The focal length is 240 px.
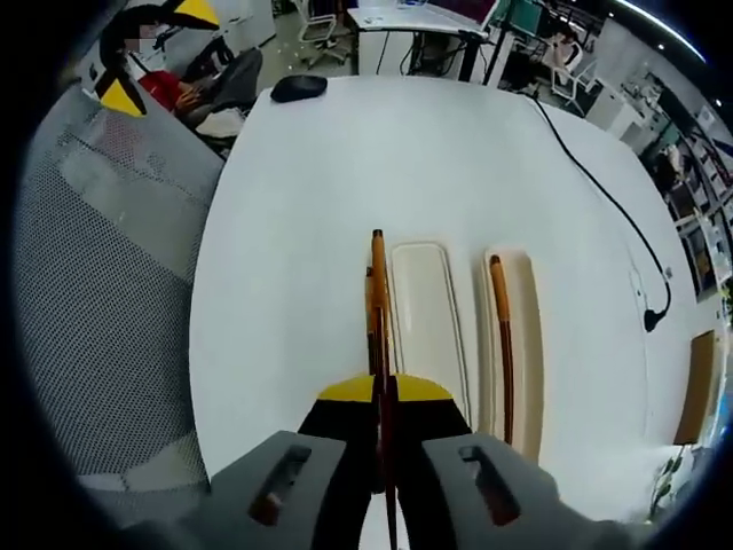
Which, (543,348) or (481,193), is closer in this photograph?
(543,348)

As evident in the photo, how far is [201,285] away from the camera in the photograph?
0.624ft

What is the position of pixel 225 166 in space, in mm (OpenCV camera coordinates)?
(-203, -135, 256)

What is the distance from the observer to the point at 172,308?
0.181 meters

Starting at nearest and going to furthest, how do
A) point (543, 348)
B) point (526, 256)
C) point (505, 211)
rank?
point (543, 348), point (526, 256), point (505, 211)

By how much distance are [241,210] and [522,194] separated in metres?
0.331

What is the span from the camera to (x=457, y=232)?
22.5 cm

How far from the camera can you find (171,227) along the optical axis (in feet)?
0.623

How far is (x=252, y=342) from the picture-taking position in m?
0.176

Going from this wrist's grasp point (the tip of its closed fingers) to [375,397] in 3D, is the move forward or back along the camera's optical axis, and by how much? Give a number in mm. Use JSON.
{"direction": "back", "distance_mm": 40}

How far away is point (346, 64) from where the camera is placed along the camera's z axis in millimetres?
1945

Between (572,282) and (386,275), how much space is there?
0.216 meters

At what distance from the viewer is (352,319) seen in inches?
7.41

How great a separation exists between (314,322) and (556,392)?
0.783 feet

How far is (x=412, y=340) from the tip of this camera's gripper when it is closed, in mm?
58

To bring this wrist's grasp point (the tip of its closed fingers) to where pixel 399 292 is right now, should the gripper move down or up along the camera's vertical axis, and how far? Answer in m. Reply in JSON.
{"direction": "up", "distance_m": 0.035}

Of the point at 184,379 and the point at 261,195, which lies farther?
the point at 261,195

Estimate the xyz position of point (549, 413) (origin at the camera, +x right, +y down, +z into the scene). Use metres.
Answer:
(0.164, 0.139, 0.158)

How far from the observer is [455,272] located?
0.683 ft

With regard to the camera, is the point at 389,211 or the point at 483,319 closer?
the point at 483,319

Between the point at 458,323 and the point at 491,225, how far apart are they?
0.113 metres

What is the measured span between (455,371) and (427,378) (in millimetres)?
23

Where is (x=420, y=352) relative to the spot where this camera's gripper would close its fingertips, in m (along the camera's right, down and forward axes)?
(0.022, 0.010, 0.052)

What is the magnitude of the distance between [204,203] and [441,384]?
0.319 metres

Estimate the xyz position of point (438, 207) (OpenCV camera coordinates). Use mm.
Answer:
(61, -61, 235)

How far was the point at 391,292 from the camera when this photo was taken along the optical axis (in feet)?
0.645

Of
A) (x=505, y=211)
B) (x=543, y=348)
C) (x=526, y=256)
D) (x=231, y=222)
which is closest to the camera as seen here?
(x=543, y=348)
